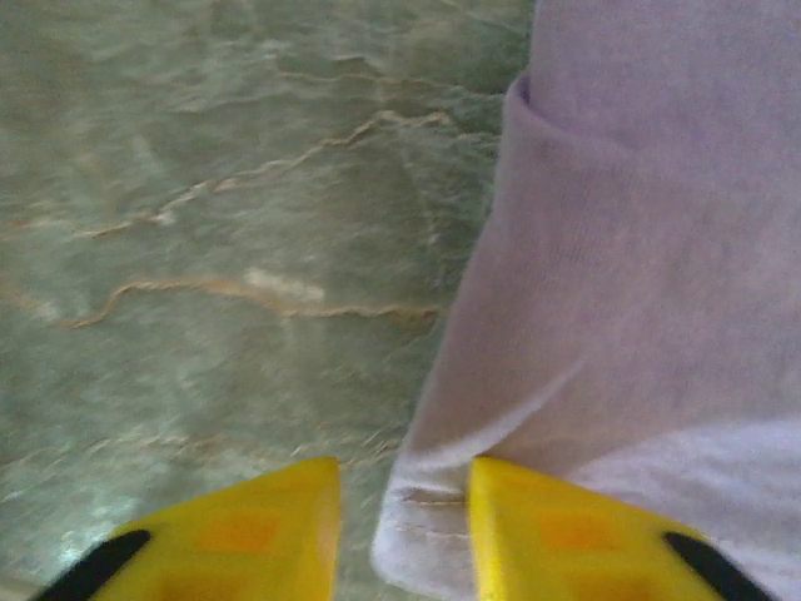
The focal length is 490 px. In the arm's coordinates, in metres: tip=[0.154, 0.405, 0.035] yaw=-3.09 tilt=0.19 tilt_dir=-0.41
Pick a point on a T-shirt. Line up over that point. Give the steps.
T-shirt: at (613, 313)
Going straight down, the gripper lands at: (417, 441)
Offset right in the image ~ 0.036 m
Offset up in the image ~ 0.032 m
Image right, in the arm's axes = (cos(yaw), sin(yaw)) = (cos(-3.09), sin(-3.09)) = (-0.999, -0.052)
Image up, in the arm's axes = (-sin(yaw), cos(yaw)) = (0.052, -0.999)
Move = offset right * image right + offset up * image up = 0.036 * (-0.999, -0.052) + 0.032 * (0.052, -0.999) = (-0.034, -0.034) m
Goal = tip + move = (0.154, 0.405) + (-0.034, -0.034) = (0.120, 0.371) m
Distance to move = sqrt((-0.034)**2 + (-0.034)**2) = 0.048 m
Lined up already (within 0.02 m)? 0.048 >= 0.02, so no
